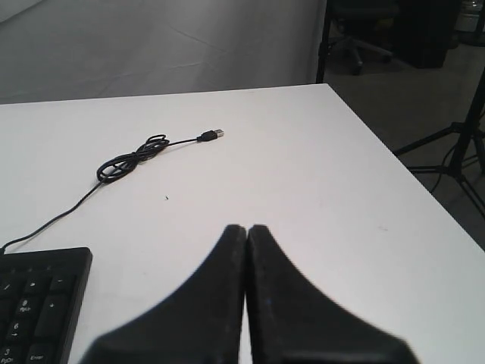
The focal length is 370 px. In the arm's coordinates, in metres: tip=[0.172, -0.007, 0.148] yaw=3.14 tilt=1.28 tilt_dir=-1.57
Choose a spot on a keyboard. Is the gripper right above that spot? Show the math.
Keyboard: pixel (42, 283)
Where the gripper would land: below the picture
Offset right in the picture: about -0.155 m
Offset up in the picture: about 0.105 m
Picture right, in the arm's axes = (cos(yaw), sin(yaw)) = (cos(3.14), sin(3.14)) = (-1.000, 0.002)
Picture up, in the arm's axes = (-sin(yaw), cos(yaw)) = (-0.002, -1.000)
Move = offset right * picture right + offset up * picture up = -0.155 * (-1.000, 0.002) + 0.105 * (-0.002, -1.000) = (0.155, -0.105) m
Goal = tip + move = (0.172, -0.007) + (0.155, -0.105) = (0.327, -0.112) m
Distance to move = sqrt(0.155^2 + (-0.105)^2) = 0.187 m
Lined up (within 0.02 m)? 0.187 >= 0.02, so no
